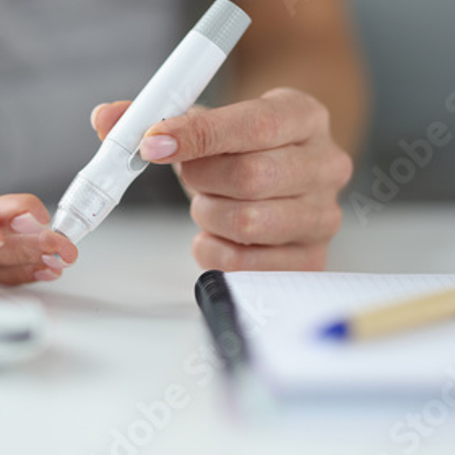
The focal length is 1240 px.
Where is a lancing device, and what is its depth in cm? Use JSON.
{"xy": [143, 116], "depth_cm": 48.8}
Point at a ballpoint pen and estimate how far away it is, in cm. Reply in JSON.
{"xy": [426, 311], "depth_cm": 42.7}
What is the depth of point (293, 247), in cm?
54.3
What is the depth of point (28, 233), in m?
0.482
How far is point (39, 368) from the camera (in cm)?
43.0
